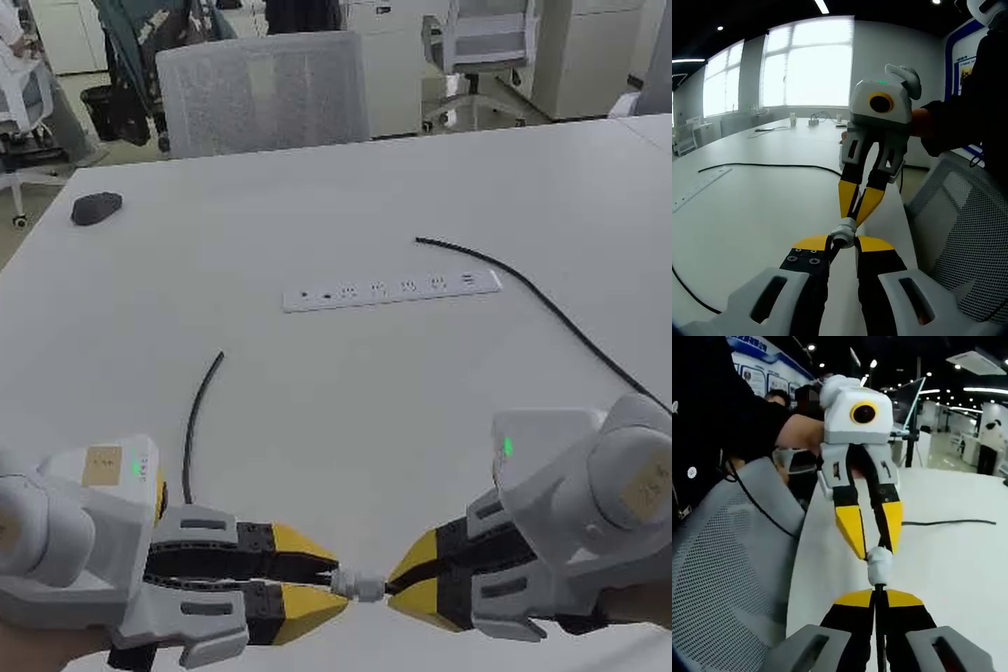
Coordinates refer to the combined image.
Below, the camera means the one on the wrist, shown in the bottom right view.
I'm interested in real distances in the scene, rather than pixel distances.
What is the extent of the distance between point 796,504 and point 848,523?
0.840 ft

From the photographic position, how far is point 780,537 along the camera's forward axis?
0.273 m

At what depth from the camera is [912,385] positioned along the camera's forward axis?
18.32 inches

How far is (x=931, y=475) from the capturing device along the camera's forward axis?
0.520m

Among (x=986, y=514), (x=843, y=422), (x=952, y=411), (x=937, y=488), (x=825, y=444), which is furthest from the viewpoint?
(x=952, y=411)

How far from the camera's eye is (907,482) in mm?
473

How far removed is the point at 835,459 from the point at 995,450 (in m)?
3.523

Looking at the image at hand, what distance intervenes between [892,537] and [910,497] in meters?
0.297

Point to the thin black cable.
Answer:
[879,614]

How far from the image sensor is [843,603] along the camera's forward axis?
0.249 ft

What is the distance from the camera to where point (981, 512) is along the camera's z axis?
313mm

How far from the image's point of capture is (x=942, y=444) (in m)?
3.788

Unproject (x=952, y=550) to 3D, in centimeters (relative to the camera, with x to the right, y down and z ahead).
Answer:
(20.8, 8.7, 23.2)

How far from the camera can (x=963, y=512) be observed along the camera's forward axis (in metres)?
0.323

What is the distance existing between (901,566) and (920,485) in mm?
323

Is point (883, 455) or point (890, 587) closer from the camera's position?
point (883, 455)

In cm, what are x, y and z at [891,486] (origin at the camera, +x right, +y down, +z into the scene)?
(5.3, -1.8, 15.8)

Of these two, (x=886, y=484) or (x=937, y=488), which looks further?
(x=937, y=488)
